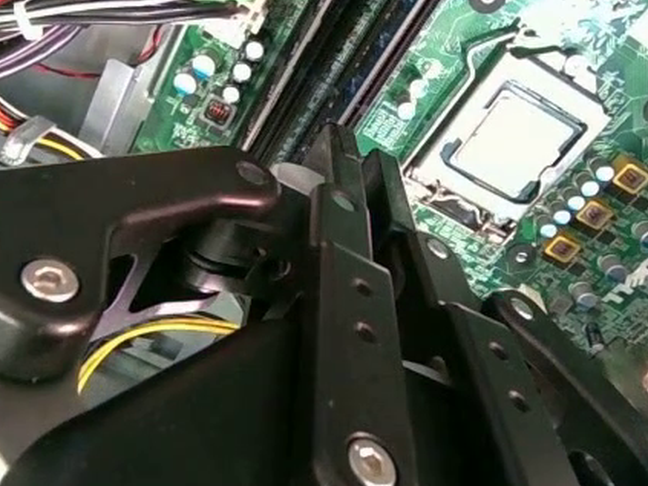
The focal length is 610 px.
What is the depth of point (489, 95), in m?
0.206
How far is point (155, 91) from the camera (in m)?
0.228
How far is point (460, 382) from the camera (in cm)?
9.0
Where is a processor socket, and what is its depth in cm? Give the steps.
Pixel: (507, 140)
Opposite edges: (454, 200), (563, 75)
Apparent span = sqrt((563 - 454)^2 + (200 - 75)^2) = 166 px
Real span: about 5.8 cm
Distance = focal length * real span / apparent span = 610 * 5.8 / 166 = 21.3 cm
